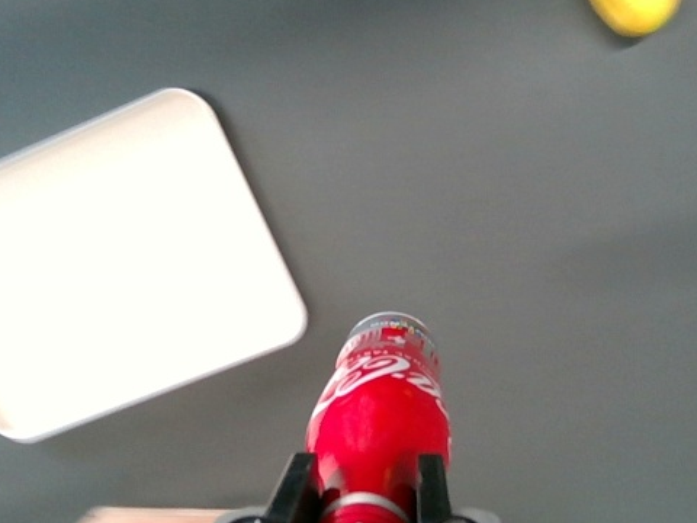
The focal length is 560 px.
What depth does the camera see the point at (122, 193) at? (Unit: centimeters) Roughly is fine. Return JSON.
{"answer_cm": 55}
How far is the point at (143, 256) from where the picture was taken? (Unit: centimeters) Roughly is fine. Return JSON.
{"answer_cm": 56}
From this vantage point, how far off is the point at (172, 77)? (Unit: centimeters) Roughly is fine. Return JSON.
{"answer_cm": 52}
Compared with the point at (176, 417), is the point at (205, 70) closer to the camera? Return JSON.
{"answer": true}
How much distance separates the camera from the point at (614, 295)? (Unit: centimeters) Roughly is fine. Return JSON.
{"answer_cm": 53}
Find the depth of the point at (225, 440). (Unit: centimeters) Roughly is fine. Return JSON.
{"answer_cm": 60}
Please compute the straight-line distance between the point at (143, 256) and the point at (225, 440). (Unit: centimeters) Roughly is fine. Return JSON.
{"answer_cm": 21}
